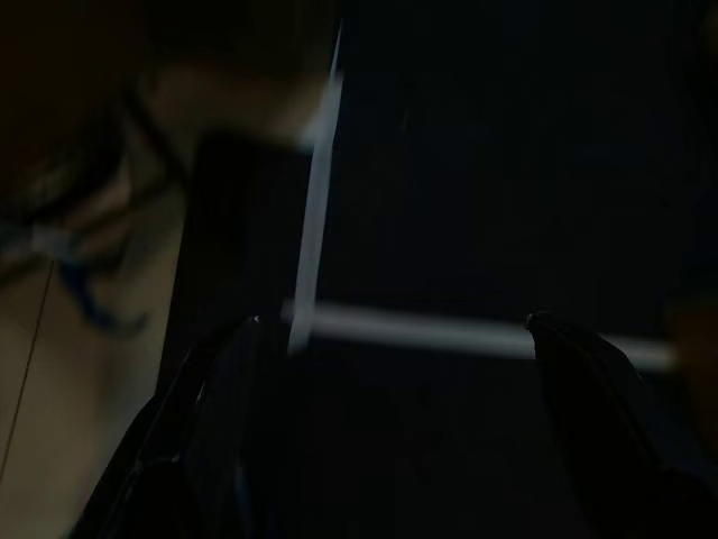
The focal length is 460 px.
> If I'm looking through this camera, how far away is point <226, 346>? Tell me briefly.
From where the picture was taken, point <226, 346> is about 9.1 cm away.
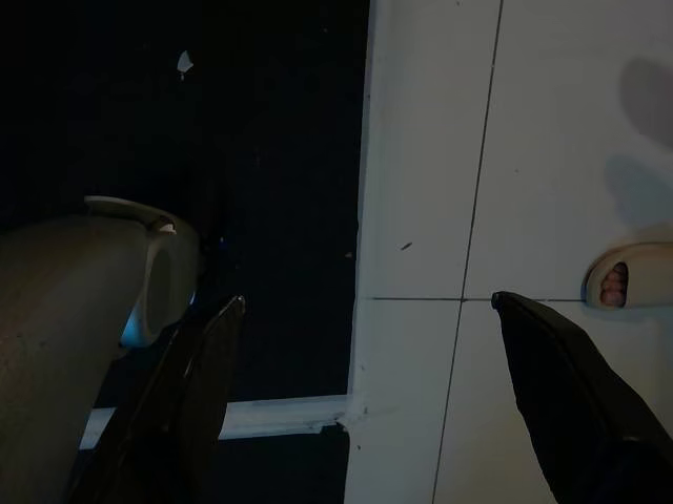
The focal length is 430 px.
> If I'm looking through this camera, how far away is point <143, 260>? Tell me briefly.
From where the picture was taken, point <143, 260> is about 23.2 cm away.
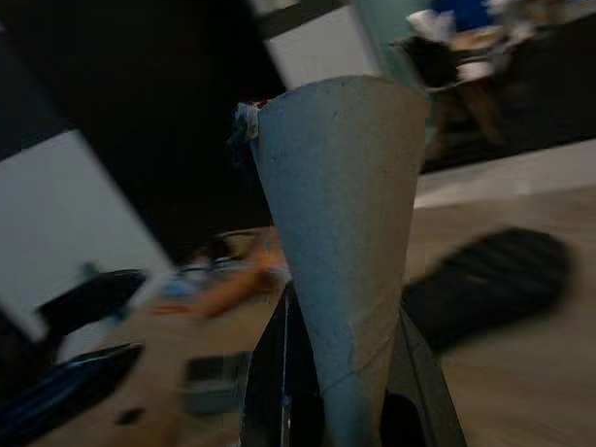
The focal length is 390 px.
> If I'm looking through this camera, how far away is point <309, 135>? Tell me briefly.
From where the picture was taken, point <309, 135> is about 6.4 cm away.
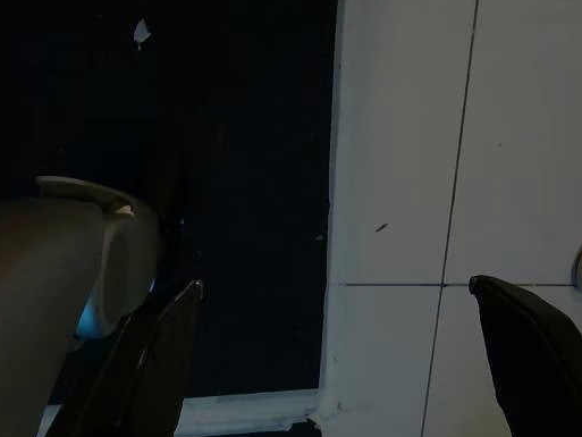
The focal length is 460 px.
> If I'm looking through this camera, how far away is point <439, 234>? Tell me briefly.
From where the picture was taken, point <439, 234> is about 67.0 cm away.
